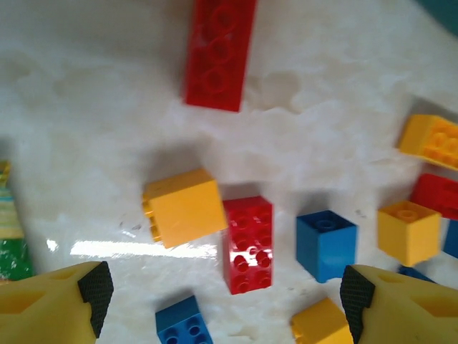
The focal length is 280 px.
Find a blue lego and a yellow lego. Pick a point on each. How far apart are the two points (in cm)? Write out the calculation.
Blue lego: pixel (325, 236), depth ≈ 19.0 cm
Yellow lego: pixel (182, 203), depth ≈ 15.5 cm
Difference across the image ≈ 9.5 cm
Depth difference = 19.0 − 15.5 = 3.5 cm
Total distance = √(difference across the image² + depth difference²) = √(9.5² + 3.5²) = 10.1 cm
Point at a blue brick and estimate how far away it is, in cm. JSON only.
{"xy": [451, 246], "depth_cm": 26.9}
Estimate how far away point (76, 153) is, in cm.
16.3
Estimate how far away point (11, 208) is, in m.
0.147
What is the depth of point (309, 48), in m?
0.188
